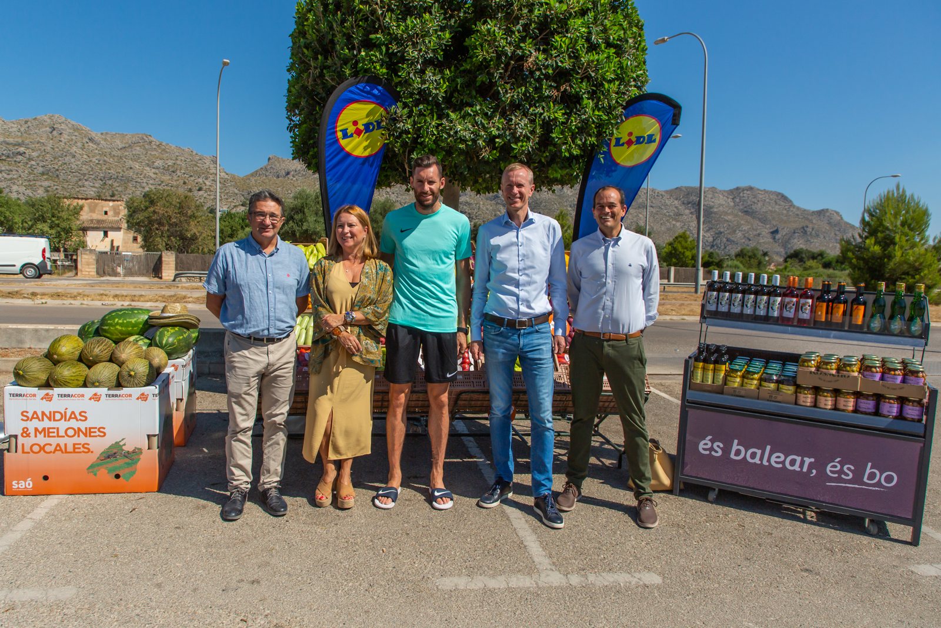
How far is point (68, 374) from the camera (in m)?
3.754
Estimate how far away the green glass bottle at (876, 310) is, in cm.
379.1
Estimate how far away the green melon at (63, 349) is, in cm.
398.1
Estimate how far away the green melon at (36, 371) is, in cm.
370.3
